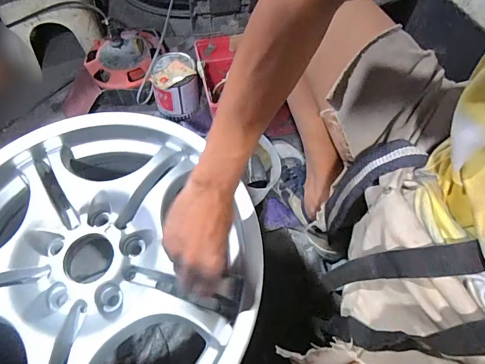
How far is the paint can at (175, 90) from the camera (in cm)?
81.4
